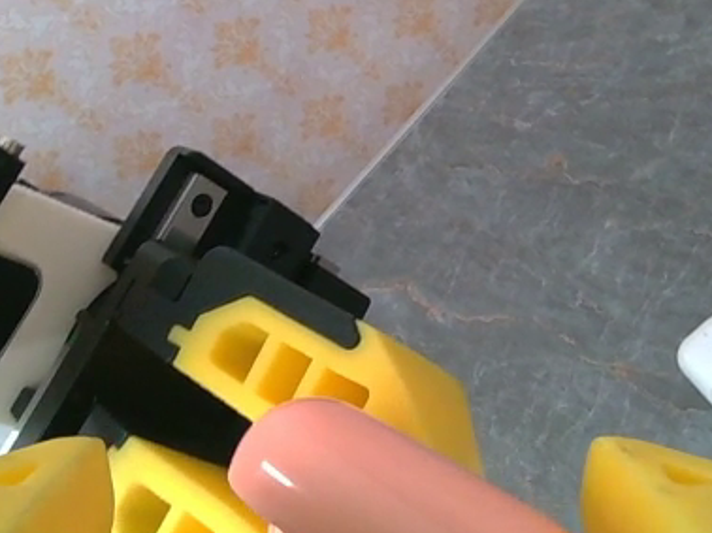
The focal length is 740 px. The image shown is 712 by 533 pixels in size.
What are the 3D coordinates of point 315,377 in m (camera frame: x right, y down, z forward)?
(-0.007, 0.020, 0.137)

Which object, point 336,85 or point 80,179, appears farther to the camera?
point 336,85

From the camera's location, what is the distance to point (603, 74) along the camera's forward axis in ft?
1.888

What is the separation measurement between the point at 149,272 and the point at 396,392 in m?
0.061

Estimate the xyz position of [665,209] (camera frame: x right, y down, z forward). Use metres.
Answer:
(0.203, -0.037, 0.483)

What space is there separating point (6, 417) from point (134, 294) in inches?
1.80

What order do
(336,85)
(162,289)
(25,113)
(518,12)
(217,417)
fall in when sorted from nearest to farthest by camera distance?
1. (162,289)
2. (217,417)
3. (25,113)
4. (518,12)
5. (336,85)

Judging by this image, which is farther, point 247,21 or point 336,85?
point 336,85

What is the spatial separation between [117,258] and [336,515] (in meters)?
0.108

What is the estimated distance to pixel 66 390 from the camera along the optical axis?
16.0 centimetres

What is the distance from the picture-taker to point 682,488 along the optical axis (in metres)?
0.078

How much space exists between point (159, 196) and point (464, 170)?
0.480 metres

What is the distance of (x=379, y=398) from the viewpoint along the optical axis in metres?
0.131

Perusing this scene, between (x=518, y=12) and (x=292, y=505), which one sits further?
(x=518, y=12)

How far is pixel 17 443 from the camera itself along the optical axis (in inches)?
6.58

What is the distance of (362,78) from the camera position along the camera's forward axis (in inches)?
29.64

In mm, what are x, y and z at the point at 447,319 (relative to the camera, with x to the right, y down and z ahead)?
(69, 39, 564)

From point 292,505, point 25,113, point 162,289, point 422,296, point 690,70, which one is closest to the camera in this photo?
point 292,505

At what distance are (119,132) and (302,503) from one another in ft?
2.144

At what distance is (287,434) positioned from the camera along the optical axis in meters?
0.089

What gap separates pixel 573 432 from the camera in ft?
1.496

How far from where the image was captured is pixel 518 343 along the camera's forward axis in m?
0.511

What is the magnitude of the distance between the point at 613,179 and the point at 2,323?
463mm
